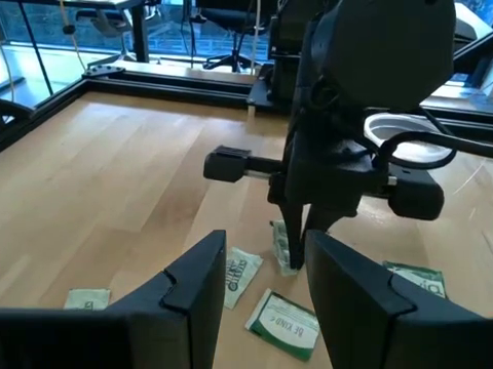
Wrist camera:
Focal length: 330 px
Let's figure out how wide the green packet seen at (282,322) is.
around 5.2 cm
I'd like the distance from the camera to the green-and-white packet seen at (84,298).
around 27.2 cm
How far does the green-and-white packet seen at (84,298) sit from the green packet seen at (282,322)?
around 16.2 cm
